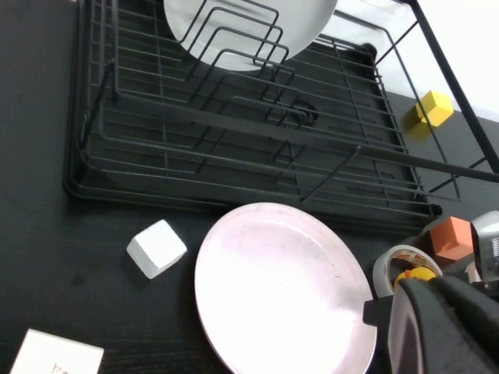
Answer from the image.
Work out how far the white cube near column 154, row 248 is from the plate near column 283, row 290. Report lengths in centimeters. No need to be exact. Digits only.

14

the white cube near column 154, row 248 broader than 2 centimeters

yep

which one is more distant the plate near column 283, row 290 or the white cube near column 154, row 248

plate

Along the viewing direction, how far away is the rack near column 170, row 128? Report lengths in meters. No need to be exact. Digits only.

0.51

